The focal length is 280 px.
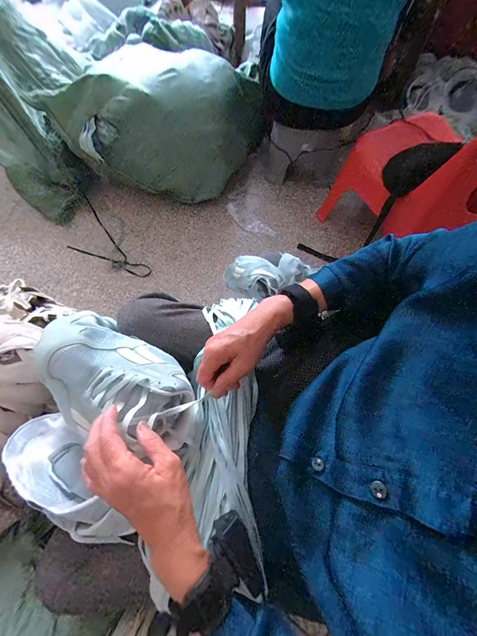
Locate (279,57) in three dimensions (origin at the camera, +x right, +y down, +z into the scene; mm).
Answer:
(129, -814, 865)

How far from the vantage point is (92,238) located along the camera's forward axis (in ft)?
3.554

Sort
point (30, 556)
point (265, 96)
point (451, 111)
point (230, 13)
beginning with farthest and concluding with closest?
point (230, 13) > point (451, 111) > point (265, 96) > point (30, 556)

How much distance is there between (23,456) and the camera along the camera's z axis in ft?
1.406

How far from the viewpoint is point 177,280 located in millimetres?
1025

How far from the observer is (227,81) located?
0.924 metres

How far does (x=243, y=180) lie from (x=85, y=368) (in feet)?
3.281

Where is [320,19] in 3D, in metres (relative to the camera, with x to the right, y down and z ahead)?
(0.197, -0.715, 0.663)

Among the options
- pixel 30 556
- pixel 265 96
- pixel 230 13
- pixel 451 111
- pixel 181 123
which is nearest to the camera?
pixel 30 556

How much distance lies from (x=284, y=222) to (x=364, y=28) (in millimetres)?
604

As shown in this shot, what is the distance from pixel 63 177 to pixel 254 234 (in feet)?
2.469

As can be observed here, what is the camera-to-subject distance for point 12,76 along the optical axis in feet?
3.275

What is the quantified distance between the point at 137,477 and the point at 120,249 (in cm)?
97.9

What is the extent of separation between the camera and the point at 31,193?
1.050 meters

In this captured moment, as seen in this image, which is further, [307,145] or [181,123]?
[307,145]

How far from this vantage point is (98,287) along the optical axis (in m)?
1.015

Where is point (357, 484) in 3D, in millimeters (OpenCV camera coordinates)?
(107, 149, 248)

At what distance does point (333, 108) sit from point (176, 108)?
20.14 inches

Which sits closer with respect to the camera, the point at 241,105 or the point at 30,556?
the point at 30,556

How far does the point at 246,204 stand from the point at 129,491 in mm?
1063

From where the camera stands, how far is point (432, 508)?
0.198m

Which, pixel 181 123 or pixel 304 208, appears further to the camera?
pixel 304 208

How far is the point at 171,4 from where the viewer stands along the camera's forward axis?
1.370 m
